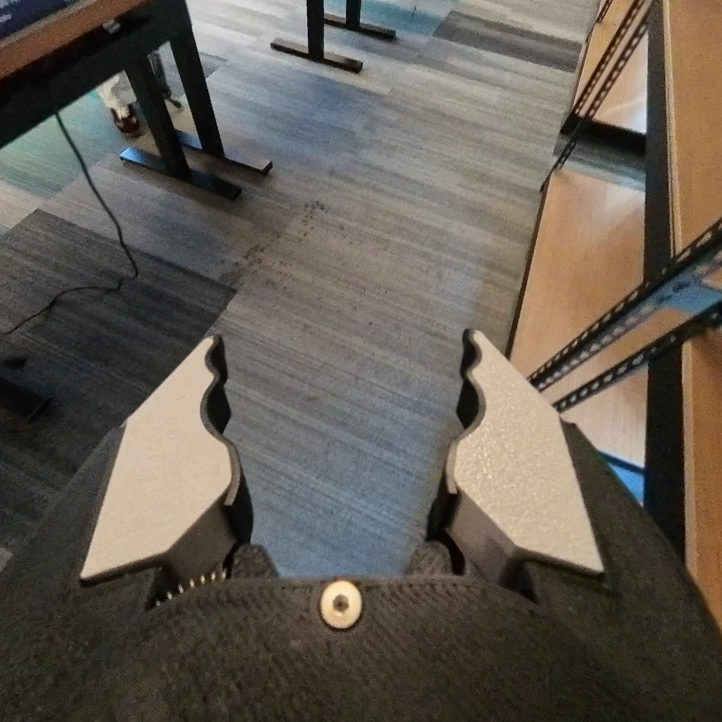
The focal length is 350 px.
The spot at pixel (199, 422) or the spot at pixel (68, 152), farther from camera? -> spot at pixel (68, 152)
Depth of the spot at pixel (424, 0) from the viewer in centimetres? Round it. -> 255
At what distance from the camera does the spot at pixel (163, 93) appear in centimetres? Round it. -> 170
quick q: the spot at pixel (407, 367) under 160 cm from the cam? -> Yep
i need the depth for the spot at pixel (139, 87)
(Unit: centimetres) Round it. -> 116
